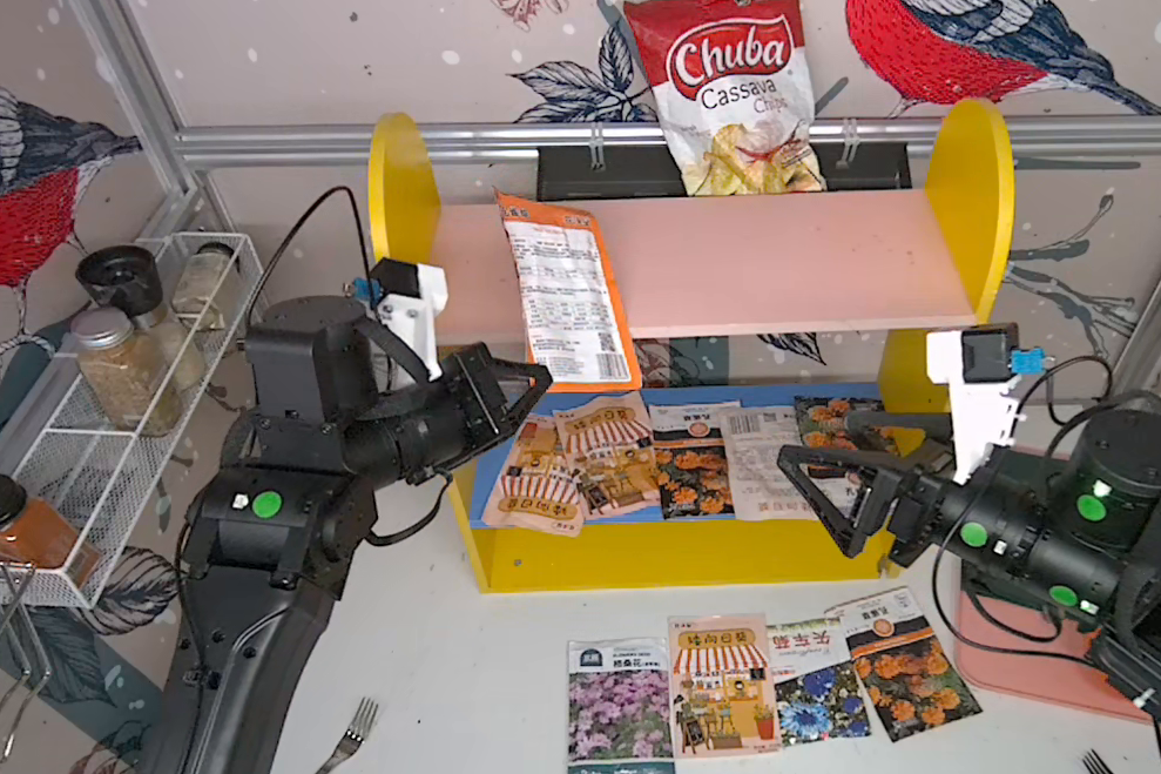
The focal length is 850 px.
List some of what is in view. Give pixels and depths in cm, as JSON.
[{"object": "silver lid spice jar", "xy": [122, 374], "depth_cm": 72.8}]
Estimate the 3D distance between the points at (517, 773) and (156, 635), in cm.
43.1
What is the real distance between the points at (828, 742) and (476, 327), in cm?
56.0
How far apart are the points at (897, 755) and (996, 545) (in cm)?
48.1
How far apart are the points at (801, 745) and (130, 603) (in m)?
0.727
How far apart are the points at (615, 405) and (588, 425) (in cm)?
4.9
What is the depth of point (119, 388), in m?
0.735
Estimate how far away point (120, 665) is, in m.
0.882
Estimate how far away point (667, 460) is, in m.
0.981
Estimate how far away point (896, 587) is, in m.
1.038
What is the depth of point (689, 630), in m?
1.006
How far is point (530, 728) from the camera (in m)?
0.928
